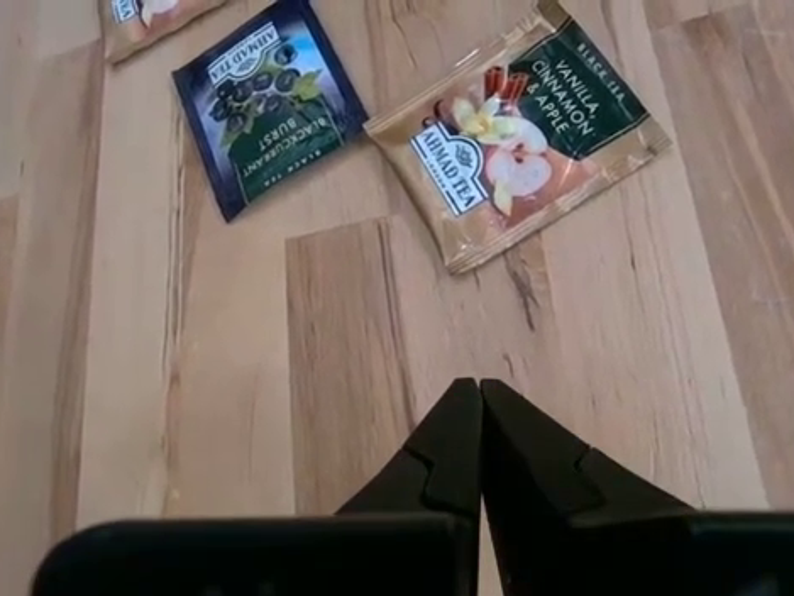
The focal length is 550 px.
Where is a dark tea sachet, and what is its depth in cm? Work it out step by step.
Location: (271, 102)
Edge pixels: (199, 146), (336, 56)
Span in the image = sqrt((336 - 199)^2 + (146 - 56)^2) = 164 px
Actual span ≈ 6.4 cm
Distance from the camera = focal length * actual span / span in the image = 550 * 6.4 / 164 = 21.5 cm
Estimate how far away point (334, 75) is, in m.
0.201
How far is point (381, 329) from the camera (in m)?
0.176
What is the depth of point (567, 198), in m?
0.166
